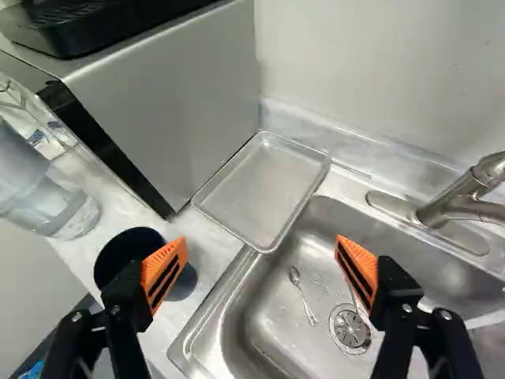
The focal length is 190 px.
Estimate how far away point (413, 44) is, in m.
0.31
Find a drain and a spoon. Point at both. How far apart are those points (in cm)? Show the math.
Drain: pixel (349, 328), depth ≈ 50.0 cm
Spoon: pixel (302, 295), depth ≈ 53.8 cm
Difference in the image plane ≈ 13.8 cm
Depth difference = 53.8 - 50.0 = 3.8 cm
Total distance = √(difference in the image plane² + depth difference²) = √(13.8² + 3.8²) = 14.3 cm
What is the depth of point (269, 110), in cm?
54.5
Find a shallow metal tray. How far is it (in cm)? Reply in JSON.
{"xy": [263, 190], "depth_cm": 48.5}
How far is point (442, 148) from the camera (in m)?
0.40
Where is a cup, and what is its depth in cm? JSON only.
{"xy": [128, 245], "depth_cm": 27.3}
